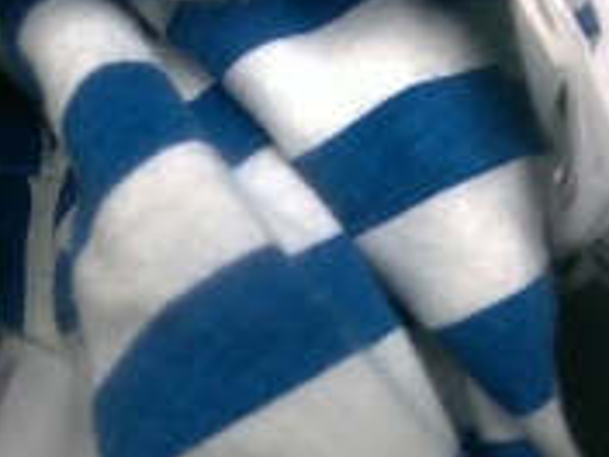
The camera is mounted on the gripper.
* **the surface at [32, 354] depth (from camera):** 107 millimeters
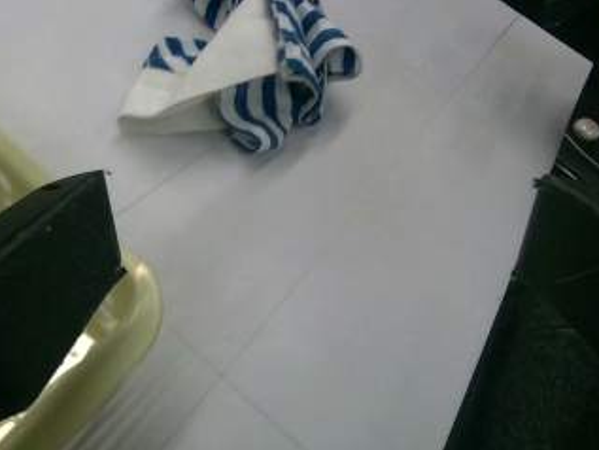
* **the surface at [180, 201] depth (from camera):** 222 millimeters
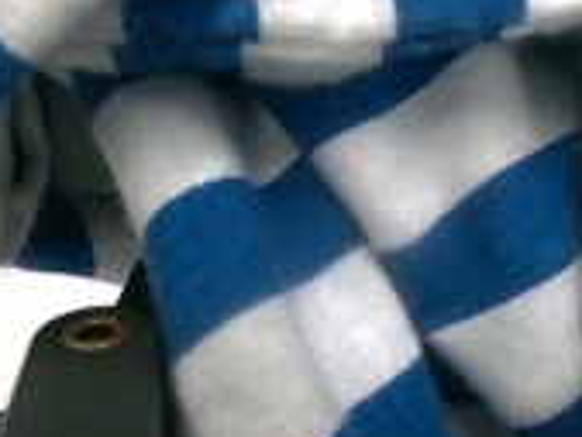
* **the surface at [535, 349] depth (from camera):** 76 millimeters
